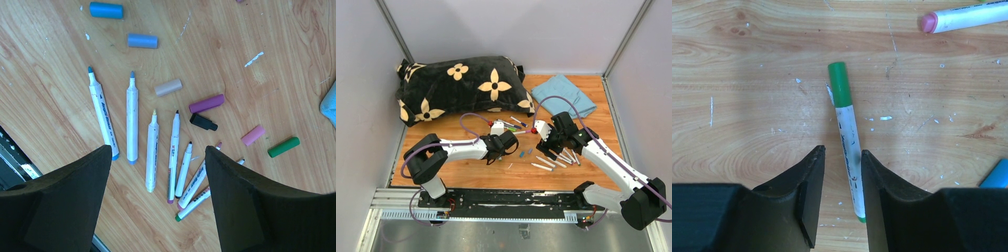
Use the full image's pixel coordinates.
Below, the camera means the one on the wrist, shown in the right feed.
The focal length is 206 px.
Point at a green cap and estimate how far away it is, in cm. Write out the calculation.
Pixel: (839, 84)
Edges: (836, 63), (844, 106)
Span in the image = √((844 − 836)² + (106 − 63)²) = 44 px
Real span ≈ 3.0 cm
Depth = focal length × real span ÷ span in the image = 206 × 3.0 ÷ 44 = 14.0 cm
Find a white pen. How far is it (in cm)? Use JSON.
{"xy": [848, 147], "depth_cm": 14.7}
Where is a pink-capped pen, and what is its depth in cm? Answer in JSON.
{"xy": [966, 17], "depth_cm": 13.0}
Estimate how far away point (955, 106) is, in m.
0.151
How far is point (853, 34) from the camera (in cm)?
14.3
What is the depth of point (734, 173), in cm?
16.5
